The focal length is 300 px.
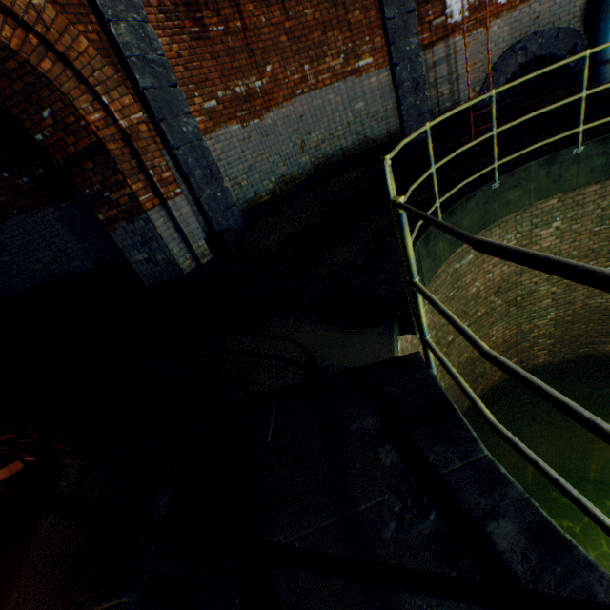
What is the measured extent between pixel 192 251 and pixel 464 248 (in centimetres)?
478

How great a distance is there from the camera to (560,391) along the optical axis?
26.1 ft

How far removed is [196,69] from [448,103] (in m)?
5.85

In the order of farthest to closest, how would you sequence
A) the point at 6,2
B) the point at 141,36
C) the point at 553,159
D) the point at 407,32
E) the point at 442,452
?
1. the point at 407,32
2. the point at 553,159
3. the point at 141,36
4. the point at 6,2
5. the point at 442,452

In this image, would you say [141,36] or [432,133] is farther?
[432,133]

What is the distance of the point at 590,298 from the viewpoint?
21.5 ft

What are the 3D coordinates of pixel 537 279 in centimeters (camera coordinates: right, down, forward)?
(480, -52, 630)

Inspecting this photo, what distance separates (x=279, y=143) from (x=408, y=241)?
5627 millimetres

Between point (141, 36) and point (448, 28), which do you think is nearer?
point (141, 36)

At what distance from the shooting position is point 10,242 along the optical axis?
6168 mm

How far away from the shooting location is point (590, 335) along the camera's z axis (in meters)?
7.02

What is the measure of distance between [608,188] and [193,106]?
7.37 m

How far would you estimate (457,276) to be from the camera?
5.65 meters

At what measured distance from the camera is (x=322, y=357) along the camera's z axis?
319 centimetres

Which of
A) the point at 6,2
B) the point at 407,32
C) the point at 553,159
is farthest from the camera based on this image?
the point at 407,32

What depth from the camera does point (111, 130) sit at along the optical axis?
411 cm

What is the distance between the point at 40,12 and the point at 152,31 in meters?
1.40

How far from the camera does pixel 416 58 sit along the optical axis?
675cm

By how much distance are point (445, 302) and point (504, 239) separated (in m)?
1.70

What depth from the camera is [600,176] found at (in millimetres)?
5035

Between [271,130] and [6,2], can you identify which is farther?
[271,130]

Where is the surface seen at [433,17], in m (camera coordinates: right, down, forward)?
(2.78, -6.23, 6.61)

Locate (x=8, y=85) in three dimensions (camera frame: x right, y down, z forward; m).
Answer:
(-3.51, -2.60, 3.61)
